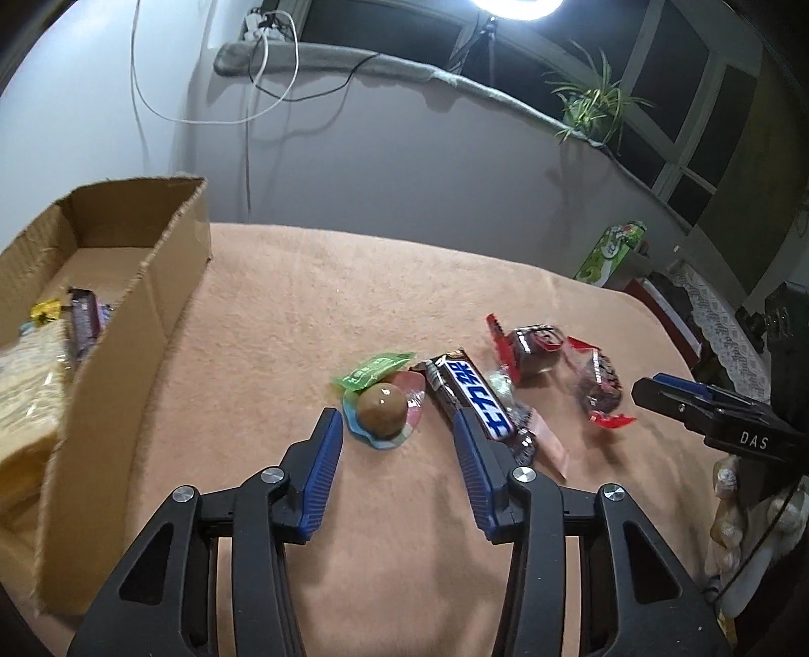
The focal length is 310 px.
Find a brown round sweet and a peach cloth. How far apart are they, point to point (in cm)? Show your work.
Brown round sweet: pixel (383, 405), depth ≈ 14.9 cm
Peach cloth: pixel (400, 573), depth ≈ 10.7 cm
Gap in the image plane ≈ 7.1 cm
Depth gap = 14.9 - 10.7 = 4.2 cm
Straight-line distance = sqrt(gap in the image plane^2 + depth gap^2) = sqrt(7.1^2 + 4.2^2) = 8.2 cm
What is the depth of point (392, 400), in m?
0.153
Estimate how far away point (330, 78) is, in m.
0.425
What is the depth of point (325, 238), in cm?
25.6
